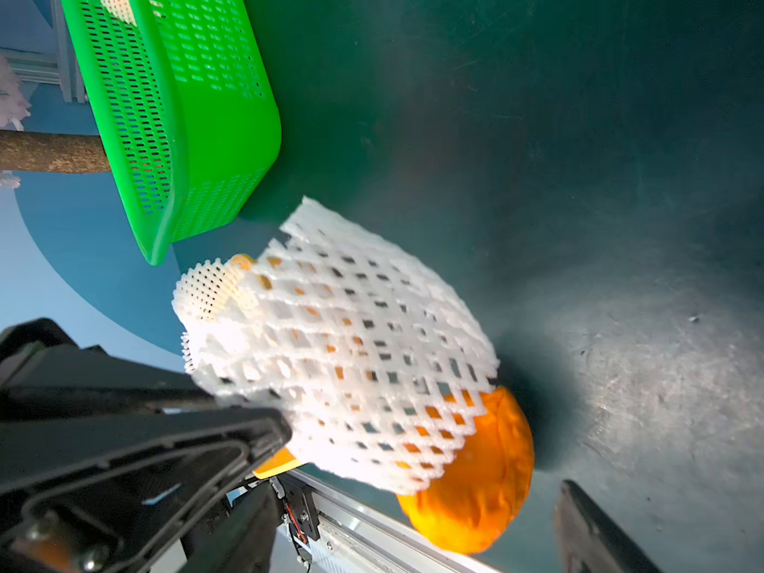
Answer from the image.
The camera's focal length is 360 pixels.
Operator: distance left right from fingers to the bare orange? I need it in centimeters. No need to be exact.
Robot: right: 3
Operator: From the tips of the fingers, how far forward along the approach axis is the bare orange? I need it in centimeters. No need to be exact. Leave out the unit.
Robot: 4
